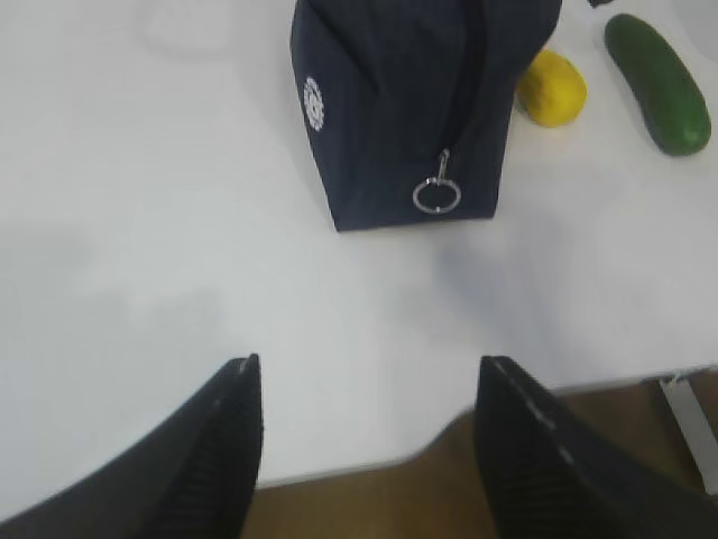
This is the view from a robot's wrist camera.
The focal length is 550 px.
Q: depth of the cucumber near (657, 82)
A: 43.9 cm
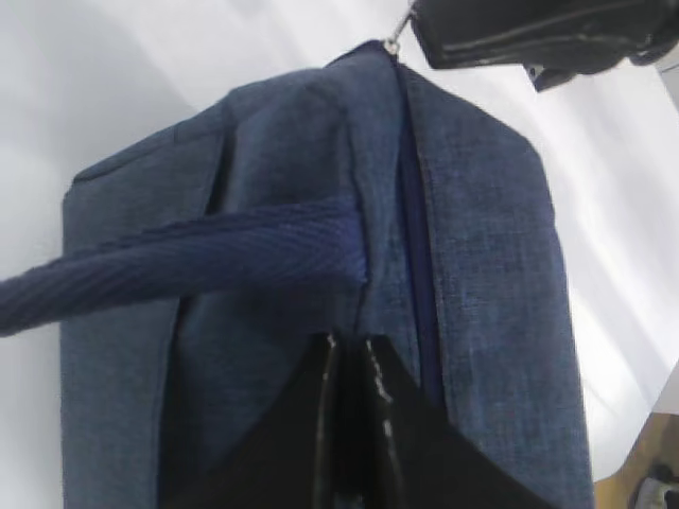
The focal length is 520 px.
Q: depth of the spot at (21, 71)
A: 28.4 cm
